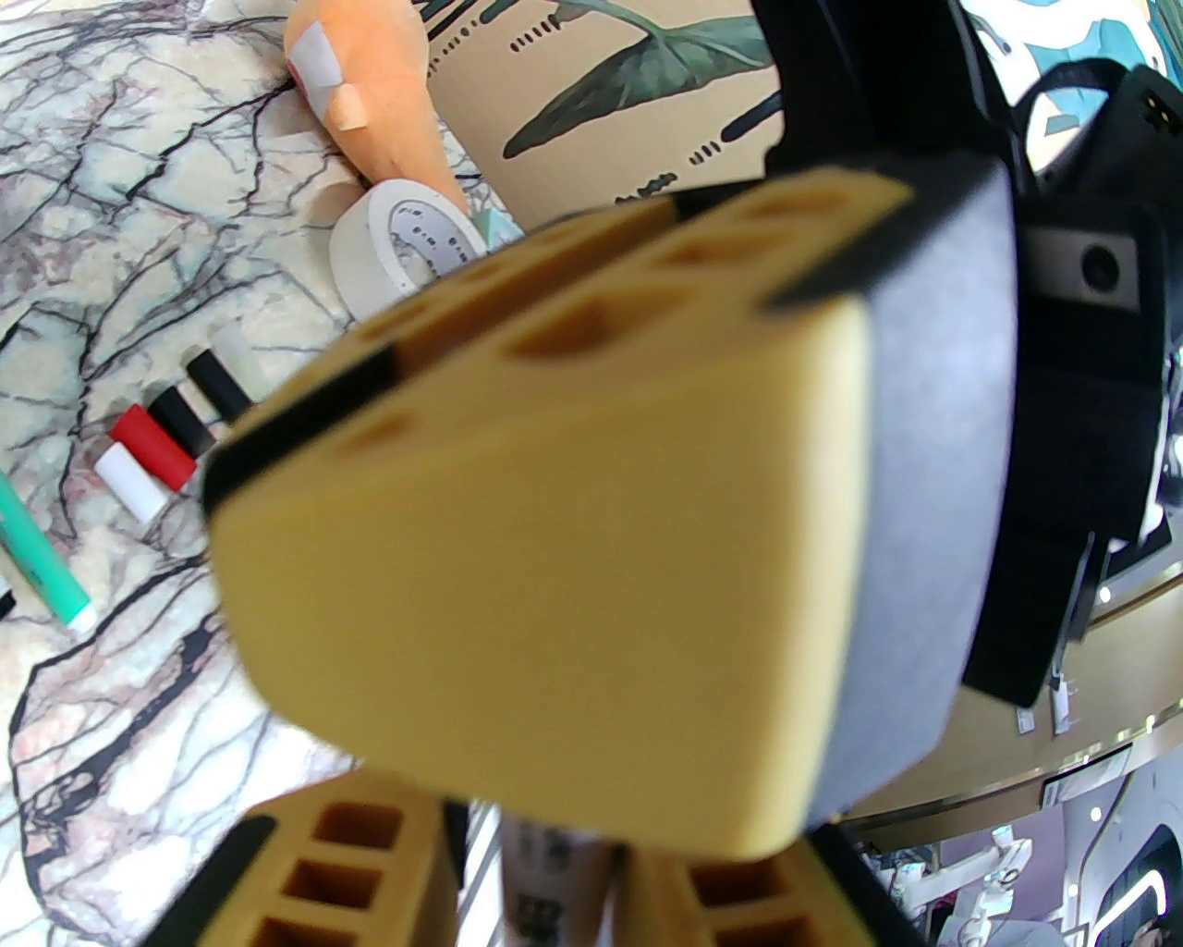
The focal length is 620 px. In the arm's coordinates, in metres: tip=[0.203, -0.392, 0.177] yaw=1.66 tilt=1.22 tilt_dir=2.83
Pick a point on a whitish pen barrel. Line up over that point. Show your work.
Whitish pen barrel: at (554, 870)
Where the gripper would land: (183, 741)
Offset right in the image ≈ -0.009 m (measured in the arm's xy plane; from this camera angle, the point appears right of the landing spot)
Offset up in the image ≈ -0.021 m
Image right, in the arm's axes = (cos(yaw), sin(yaw)) = (cos(1.66), sin(1.66)) = (-0.089, 0.996)
Image up, in the arm's axes = (-sin(yaw), cos(yaw)) = (-0.996, -0.089)
Move = offset right × image right + offset up × image up = -0.009 × (-0.089, 0.996) + (-0.021) × (-0.996, -0.089) = (0.022, -0.007) m
Goal = tip + move = (0.203, -0.392) + (0.022, -0.007) = (0.225, -0.399) m
Length of the move = √(0.022² + (-0.007)²) = 0.023 m
Lined up already (within 0.02 m)? 0.023 ≥ 0.02, so no
